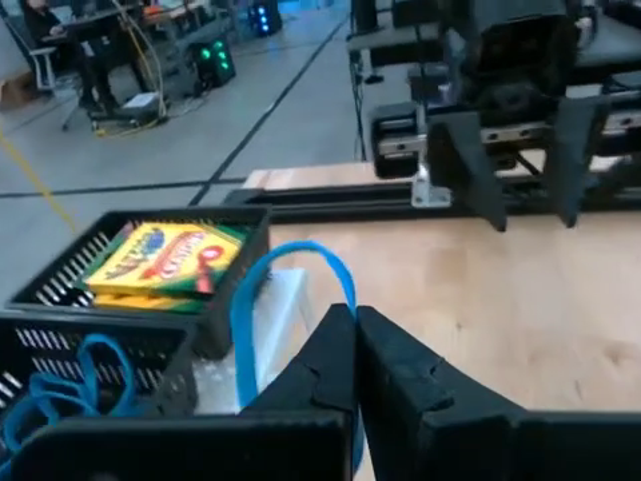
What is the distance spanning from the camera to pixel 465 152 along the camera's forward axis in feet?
0.872

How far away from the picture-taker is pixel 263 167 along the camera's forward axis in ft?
9.076

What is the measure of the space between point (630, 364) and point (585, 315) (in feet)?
0.189

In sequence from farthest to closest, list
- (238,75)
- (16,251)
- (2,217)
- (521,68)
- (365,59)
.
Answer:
(238,75) → (2,217) → (16,251) → (365,59) → (521,68)

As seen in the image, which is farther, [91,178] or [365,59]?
[91,178]

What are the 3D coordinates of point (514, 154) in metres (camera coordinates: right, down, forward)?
(0.137, -0.061, 0.308)

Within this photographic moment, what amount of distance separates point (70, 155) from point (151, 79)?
110.5 cm

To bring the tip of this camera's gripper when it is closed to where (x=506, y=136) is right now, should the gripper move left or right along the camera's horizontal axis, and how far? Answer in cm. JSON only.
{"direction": "right", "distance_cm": 11.6}

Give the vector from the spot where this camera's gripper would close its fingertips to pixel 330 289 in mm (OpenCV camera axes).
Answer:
(3, 37, 399)

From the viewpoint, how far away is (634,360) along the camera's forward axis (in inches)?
14.31

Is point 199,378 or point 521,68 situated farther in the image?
point 521,68

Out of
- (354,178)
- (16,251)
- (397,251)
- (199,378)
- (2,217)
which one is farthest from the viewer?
(2,217)

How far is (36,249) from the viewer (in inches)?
97.68

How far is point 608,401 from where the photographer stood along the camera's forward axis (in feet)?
1.117

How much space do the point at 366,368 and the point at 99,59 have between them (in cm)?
455.1

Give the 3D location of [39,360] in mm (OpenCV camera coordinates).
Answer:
(-179, 76, 269)

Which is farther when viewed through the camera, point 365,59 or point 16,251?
point 16,251

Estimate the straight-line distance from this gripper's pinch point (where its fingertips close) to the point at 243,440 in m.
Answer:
0.076

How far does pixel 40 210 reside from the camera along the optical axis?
114.16 inches

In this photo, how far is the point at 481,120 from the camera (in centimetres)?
28.6

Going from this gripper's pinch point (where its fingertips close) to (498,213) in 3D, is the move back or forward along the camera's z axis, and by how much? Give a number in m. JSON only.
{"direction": "forward", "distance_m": 0.136}

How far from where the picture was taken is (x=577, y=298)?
0.428 metres

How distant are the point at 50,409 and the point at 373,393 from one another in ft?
0.838

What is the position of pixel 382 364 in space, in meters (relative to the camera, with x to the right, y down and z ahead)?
(0.011, 0.022, 0.076)

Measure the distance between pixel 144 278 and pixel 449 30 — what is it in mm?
296

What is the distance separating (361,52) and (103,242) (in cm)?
73.8

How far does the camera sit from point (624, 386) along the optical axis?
34.7cm
